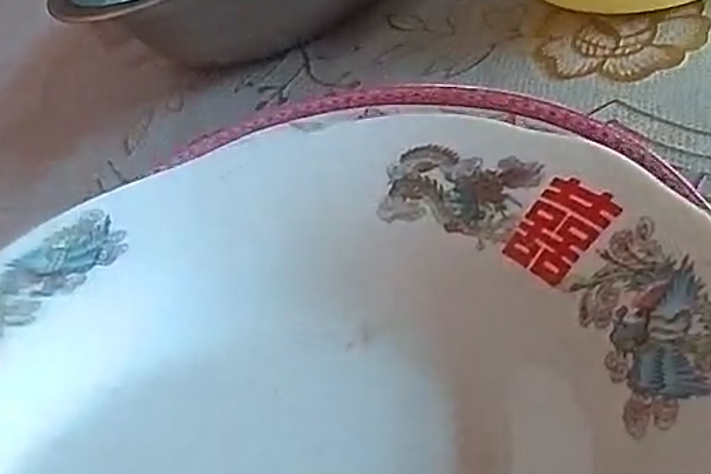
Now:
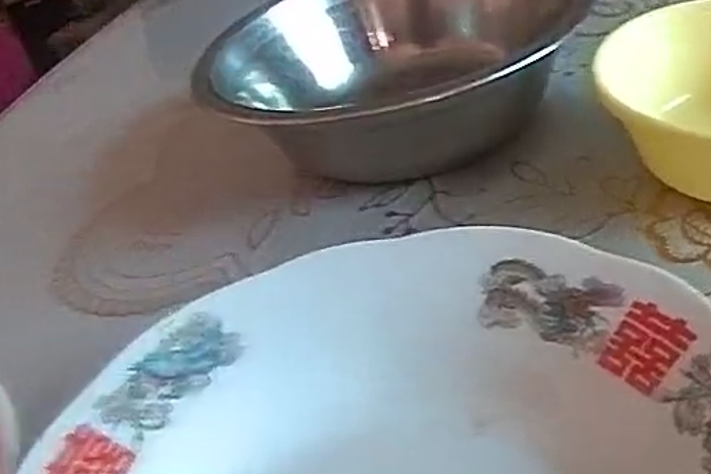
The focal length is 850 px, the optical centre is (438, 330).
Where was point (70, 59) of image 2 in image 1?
out of view
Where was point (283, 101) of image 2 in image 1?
[149, 1]
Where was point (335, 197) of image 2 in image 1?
[209, 85]
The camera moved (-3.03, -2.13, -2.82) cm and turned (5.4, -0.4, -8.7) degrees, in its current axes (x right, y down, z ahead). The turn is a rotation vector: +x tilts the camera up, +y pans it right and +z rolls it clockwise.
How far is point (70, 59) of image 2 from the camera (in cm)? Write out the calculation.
Match in image 1: out of view, so can't triangulate
Depth by eye ~ 58.6 cm
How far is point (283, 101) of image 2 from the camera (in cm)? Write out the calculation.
Match in image 1: (149, 1)
Lens distortion: too large to triangulate
Depth by eye ~ 36.5 cm
